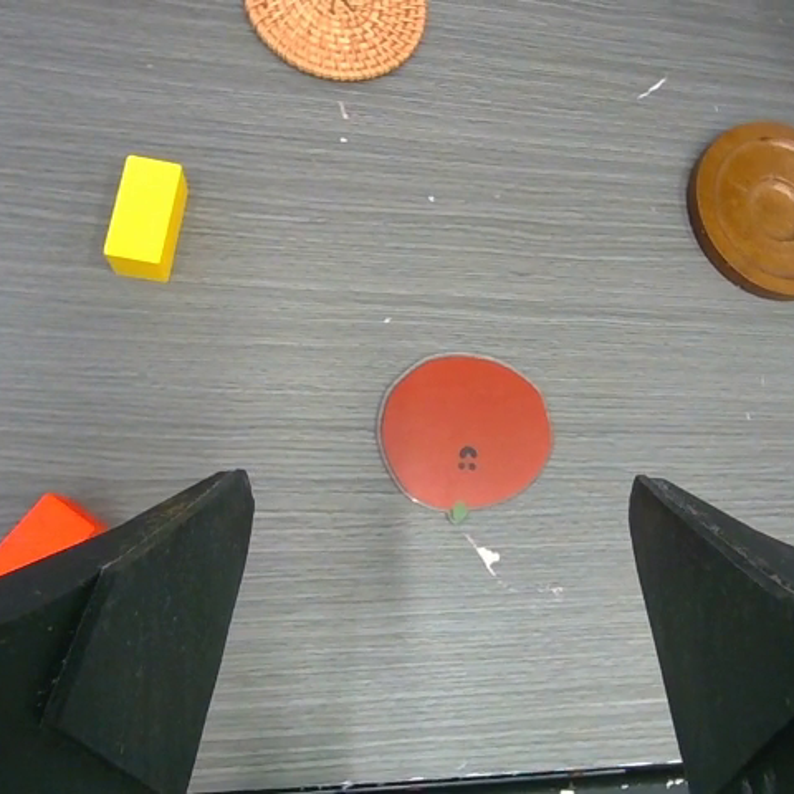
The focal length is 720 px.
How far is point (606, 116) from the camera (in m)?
0.416
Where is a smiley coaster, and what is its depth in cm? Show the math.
Location: (463, 417)
Edges: (387, 464), (542, 397)
Apparent size = sqrt((542 - 387)**2 + (464 - 397)**2) = 169 px
Actual size ~ 8.7 cm
Distance = focal length * actual size / apparent size = 720 * 8.7 / 169 = 37.1 cm
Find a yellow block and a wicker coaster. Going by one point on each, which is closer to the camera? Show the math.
Yellow block: pixel (146, 215), depth ~ 32.4 cm
Wicker coaster: pixel (346, 40), depth ~ 38.6 cm
Depths: 32.4 < 38.6
Closer: yellow block
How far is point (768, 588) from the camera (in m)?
0.085
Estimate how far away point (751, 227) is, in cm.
41.0
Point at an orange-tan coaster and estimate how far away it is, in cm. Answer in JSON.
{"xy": [770, 194], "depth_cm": 41.9}
